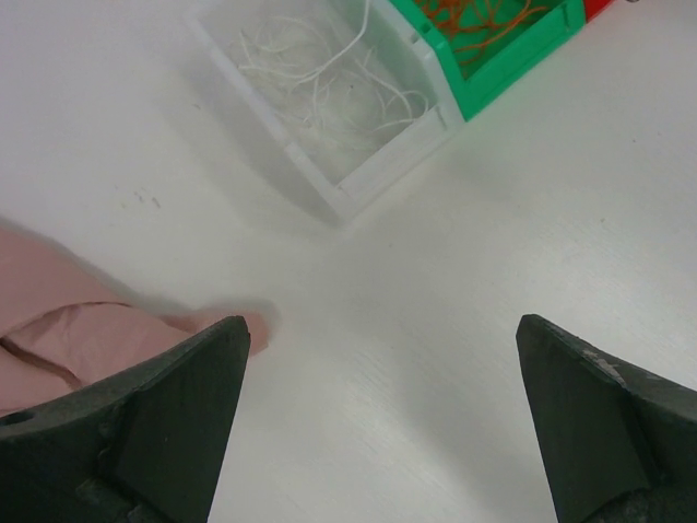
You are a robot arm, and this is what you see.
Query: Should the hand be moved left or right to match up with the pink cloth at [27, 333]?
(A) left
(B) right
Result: A
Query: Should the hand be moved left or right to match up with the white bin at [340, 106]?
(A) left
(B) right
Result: A
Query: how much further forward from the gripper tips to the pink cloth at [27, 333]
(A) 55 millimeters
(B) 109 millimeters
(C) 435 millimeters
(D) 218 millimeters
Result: B
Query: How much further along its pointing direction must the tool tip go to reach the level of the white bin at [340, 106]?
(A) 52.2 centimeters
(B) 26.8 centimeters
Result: B
